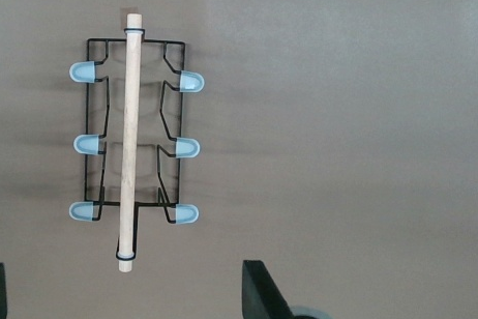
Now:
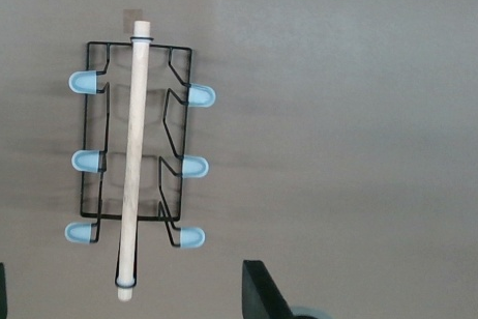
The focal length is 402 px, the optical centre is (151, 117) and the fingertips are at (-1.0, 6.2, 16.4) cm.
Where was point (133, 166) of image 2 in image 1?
[130, 147]
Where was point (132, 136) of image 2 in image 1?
[128, 119]
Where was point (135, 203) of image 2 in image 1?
[132, 181]
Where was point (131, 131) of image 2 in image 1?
[127, 114]
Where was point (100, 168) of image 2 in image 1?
[100, 151]
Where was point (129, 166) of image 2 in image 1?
[126, 146]
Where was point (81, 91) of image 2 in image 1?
[81, 80]
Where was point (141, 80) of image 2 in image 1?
[134, 66]
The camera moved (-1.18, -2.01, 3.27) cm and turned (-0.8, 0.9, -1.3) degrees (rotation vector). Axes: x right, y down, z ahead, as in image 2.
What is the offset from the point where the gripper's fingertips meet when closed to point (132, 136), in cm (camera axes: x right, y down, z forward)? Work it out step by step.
Same point in image 1: (128, 119)
Lens distortion: small
Corrected for the turn = (128, 119) rotated by (0.8, -0.9, 1.3) degrees = (122, 113)
Shift in y = 113 - 136 = -23 px
Pixels from centre = 113 - 117 = -4 px
Depth = (focal length * move down - pixels from centre * move ahead) / shift = (402 * (-2.01) - (-4) * 3.27) / (-23) = (-808.02 - (-13.08)) / (-23) = -794.94 / (-23) = 34.6 cm
Right of the camera = (x - centre x) * depth / focal length = (132 - 151) * 34.6 / 402 = -1.6 cm
Down from the camera = (y - centre y) * depth / focal length = (136 - 117) * 34.6 / 402 = 1.6 cm
From the fingertips = (right, down, depth) - fingertips = (-1.6, 1.6, 34.6) - (-1.0, 6.2, 16.4) = (-0.6, -4.6, 18.2) cm
Between the fingers? no
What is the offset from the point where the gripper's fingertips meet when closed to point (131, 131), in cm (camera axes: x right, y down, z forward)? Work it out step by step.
Same point in image 1: (127, 114)
Lens distortion: small
Corrected for the turn = (127, 114) rotated by (0.8, -0.9, 1.3) degrees = (121, 108)
Shift in y = 108 - 131 = -23 px
Pixels from centre = 108 - 117 = -9 px
Depth = (focal length * move down - pixels from centre * move ahead) / shift = (402 * (-2.01) - (-9) * 3.27) / (-23) = (-808.02 - (-29.43)) / (-23) = -778.59 / (-23) = 33.9 cm
Right of the camera = (x - centre x) * depth / focal length = (131 - 151) * 33.9 / 402 = -1.7 cm
Down from the camera = (y - centre y) * depth / focal length = (131 - 117) * 33.9 / 402 = 1.2 cm
From the fingertips = (right, down, depth) - fingertips = (-1.7, 1.2, 33.9) - (-1.0, 6.2, 16.4) = (-0.7, -5.0, 17.5) cm
Between the fingers? no
